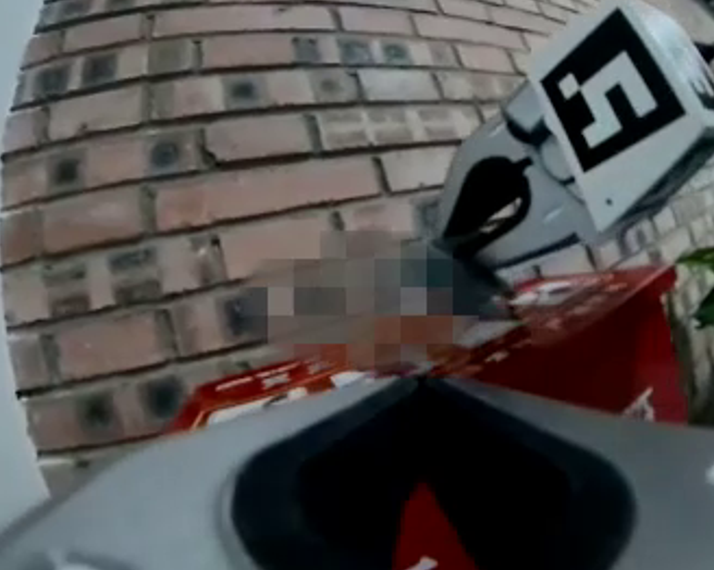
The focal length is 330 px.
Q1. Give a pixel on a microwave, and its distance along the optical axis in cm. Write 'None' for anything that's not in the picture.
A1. None

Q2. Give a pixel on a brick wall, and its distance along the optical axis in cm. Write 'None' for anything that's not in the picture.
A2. (264, 79), 33 centimeters

